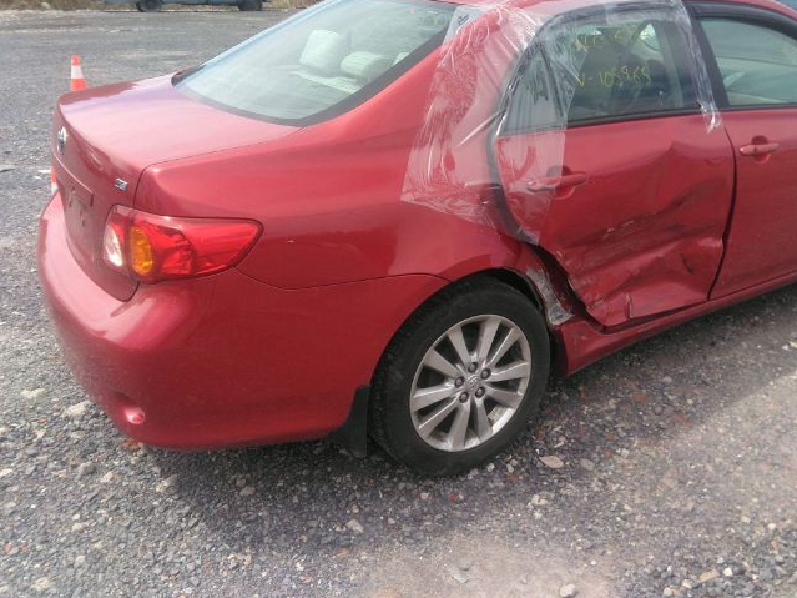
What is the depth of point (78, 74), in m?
6.062
